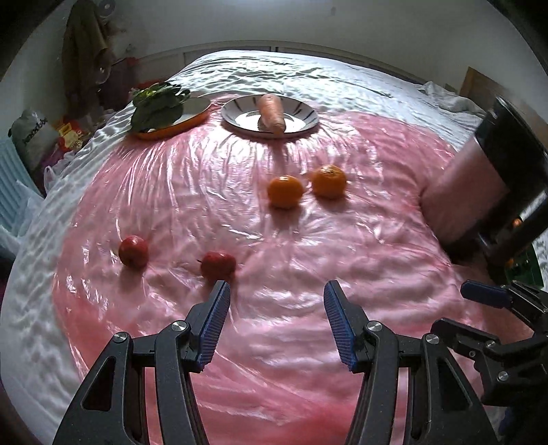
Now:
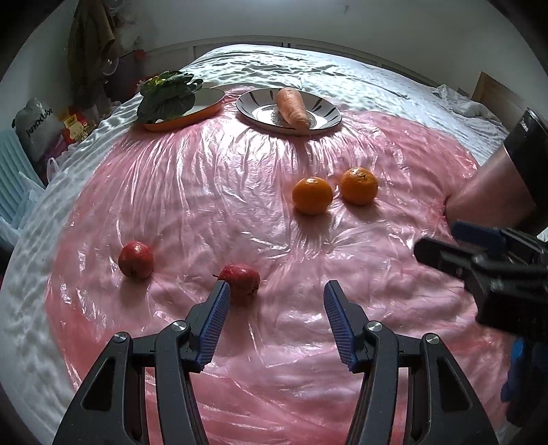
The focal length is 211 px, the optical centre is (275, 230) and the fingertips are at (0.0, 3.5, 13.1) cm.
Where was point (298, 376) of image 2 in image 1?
[269, 345]
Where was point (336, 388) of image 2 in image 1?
[303, 357]
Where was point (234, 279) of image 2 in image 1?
[215, 263]
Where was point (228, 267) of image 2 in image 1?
[209, 253]
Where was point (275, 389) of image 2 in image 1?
[249, 358]
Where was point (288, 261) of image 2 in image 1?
[262, 248]
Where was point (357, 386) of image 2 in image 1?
[326, 358]
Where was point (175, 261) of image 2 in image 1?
[166, 251]
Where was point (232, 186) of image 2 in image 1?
[215, 186]
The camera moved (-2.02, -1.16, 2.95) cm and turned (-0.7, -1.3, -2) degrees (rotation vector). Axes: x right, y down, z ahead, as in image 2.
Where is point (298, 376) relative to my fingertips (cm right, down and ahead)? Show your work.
Match in image 1: (269, 345)
Lens distortion: too large to triangulate
Depth by eye ≈ 11.9 cm
Right of the camera ≈ 1.6 cm
Down from the camera ≈ 10.0 cm
From the fingertips = (right, down, depth) - fingertips = (1.6, 10.0, 11.9) - (0.0, 3.5, 13.1) = (1.6, 6.5, -1.2) cm
Is that point where the fingertips would close? no
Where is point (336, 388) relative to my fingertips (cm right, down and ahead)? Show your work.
Match in image 1: (303, 357)
Lens distortion: too large to triangulate
Depth by eye ≈ 11.2 cm
Right of the camera ≈ 4.3 cm
Down from the camera ≈ 11.0 cm
From the fingertips = (right, down, depth) - fingertips = (4.3, 11.0, 11.2) - (0.0, 3.5, 13.1) = (4.3, 7.5, -1.9) cm
Is that point where the fingertips would close? no
